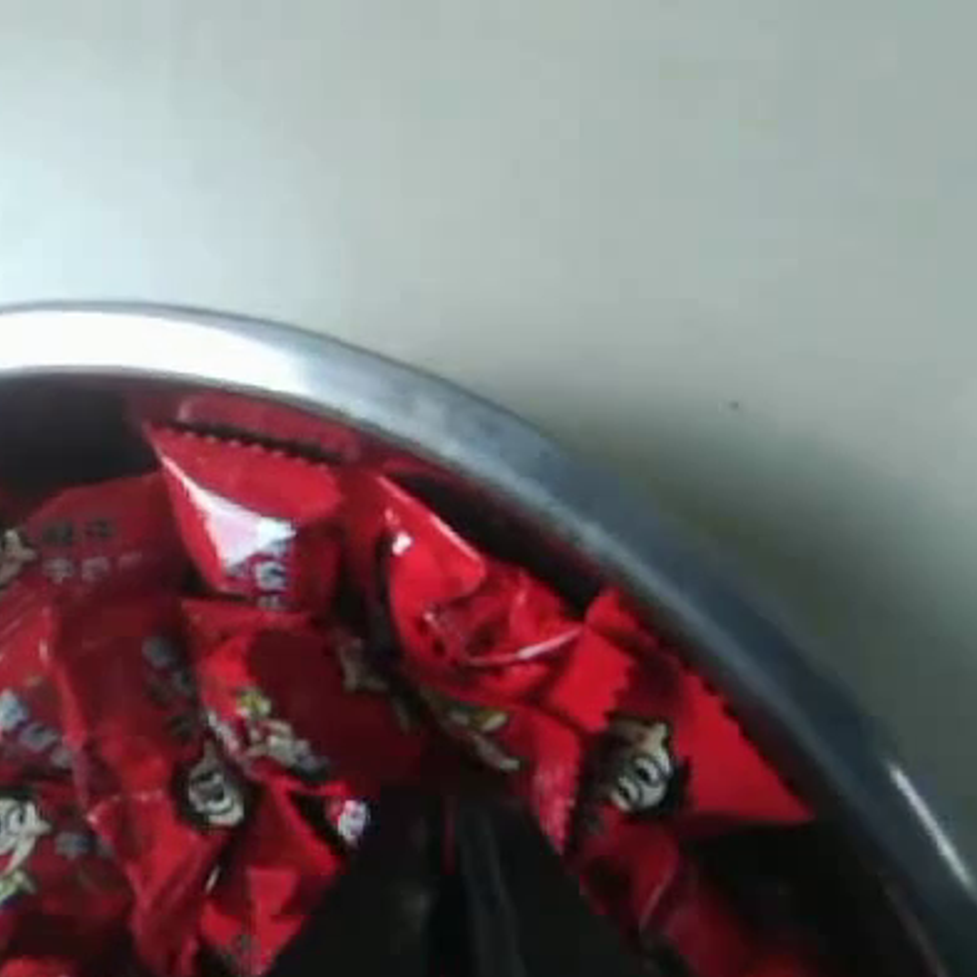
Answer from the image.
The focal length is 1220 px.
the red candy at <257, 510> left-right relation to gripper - left
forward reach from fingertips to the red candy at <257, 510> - 4 centimetres
